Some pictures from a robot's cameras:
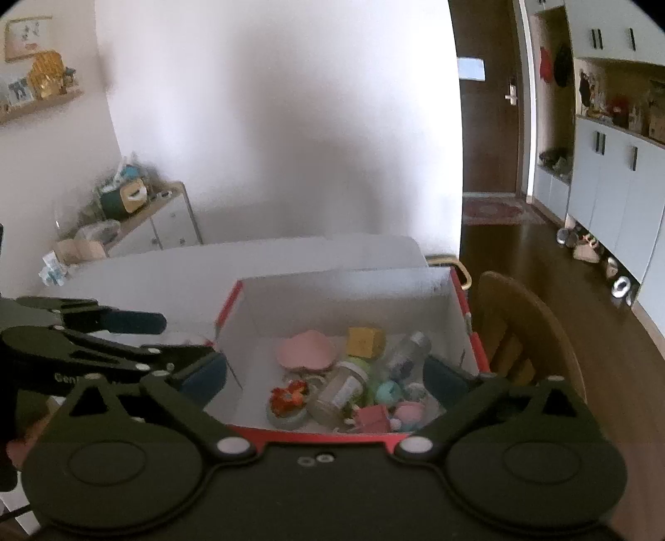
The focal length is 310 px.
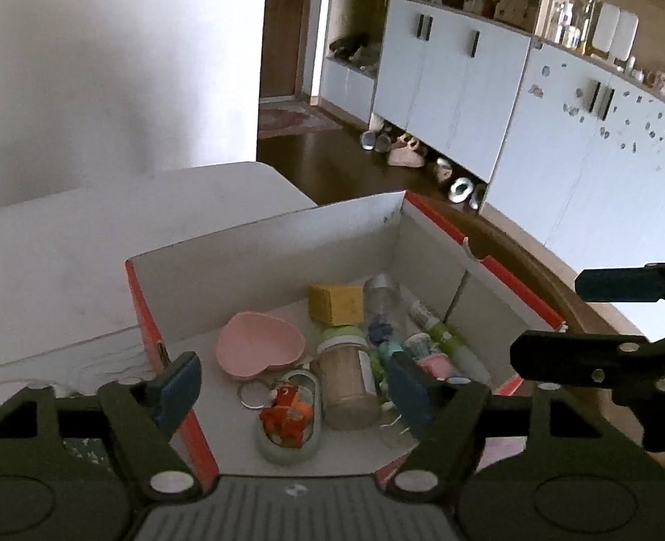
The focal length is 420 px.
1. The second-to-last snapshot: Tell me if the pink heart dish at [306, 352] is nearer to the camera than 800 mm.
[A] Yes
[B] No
A
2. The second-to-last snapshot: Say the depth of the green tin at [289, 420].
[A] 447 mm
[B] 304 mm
B
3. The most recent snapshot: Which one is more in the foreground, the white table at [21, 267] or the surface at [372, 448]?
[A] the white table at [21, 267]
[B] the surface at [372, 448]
B
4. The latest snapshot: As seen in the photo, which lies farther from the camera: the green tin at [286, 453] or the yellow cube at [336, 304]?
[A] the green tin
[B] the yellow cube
B
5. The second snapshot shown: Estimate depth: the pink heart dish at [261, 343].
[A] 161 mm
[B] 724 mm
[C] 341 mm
C
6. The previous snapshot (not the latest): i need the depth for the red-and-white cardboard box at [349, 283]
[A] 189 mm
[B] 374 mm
B
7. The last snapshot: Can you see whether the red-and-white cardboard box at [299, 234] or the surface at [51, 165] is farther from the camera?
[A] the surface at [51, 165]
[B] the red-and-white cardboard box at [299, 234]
A
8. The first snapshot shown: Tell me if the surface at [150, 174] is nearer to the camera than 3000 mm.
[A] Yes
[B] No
A
